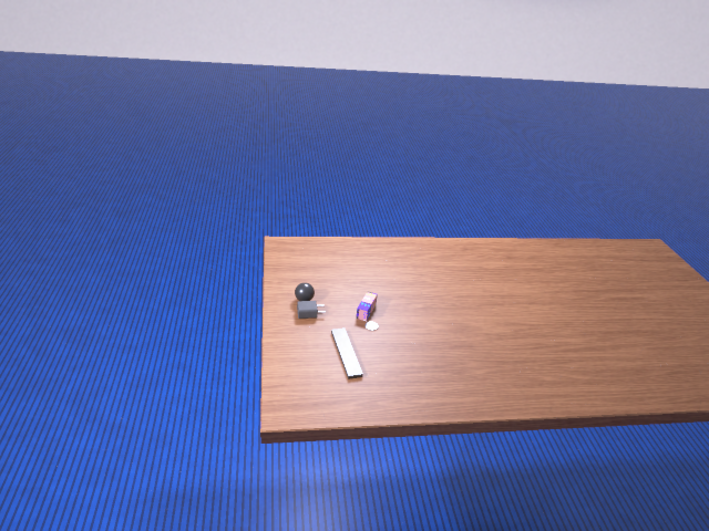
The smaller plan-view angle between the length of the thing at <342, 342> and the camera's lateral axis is 74 degrees.
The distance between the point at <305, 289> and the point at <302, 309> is 4.7 cm.
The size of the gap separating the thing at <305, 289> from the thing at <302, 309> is 0.8 cm.
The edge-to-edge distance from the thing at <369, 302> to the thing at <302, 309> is 6.0 cm.
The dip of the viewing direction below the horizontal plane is 34 degrees.
